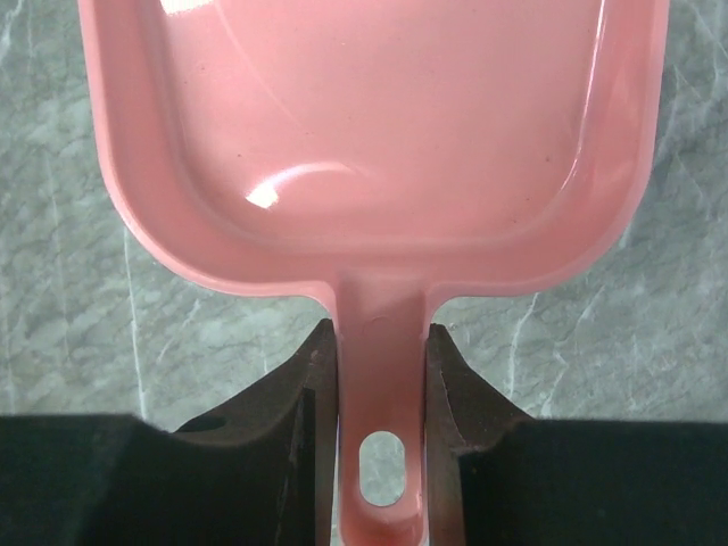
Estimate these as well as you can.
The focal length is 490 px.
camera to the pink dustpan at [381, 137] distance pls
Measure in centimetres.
15.4 centimetres
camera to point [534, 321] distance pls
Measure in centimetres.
27.0 centimetres
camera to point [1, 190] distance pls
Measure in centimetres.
28.8 centimetres
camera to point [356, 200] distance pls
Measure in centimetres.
16.0 centimetres
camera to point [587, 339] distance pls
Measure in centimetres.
26.9 centimetres
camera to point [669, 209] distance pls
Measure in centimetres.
25.2 centimetres
